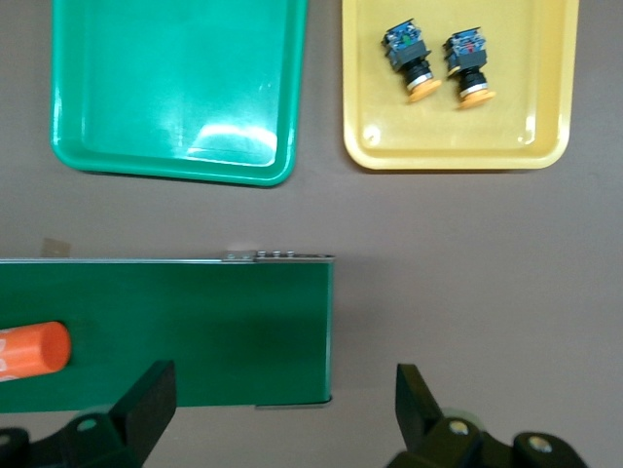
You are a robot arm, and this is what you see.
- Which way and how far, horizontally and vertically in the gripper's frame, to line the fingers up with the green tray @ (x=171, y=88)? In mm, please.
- Left by 143 millimeters, up by 192 millimeters
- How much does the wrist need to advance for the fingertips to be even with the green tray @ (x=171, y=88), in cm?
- Roughly 27.4 centimeters
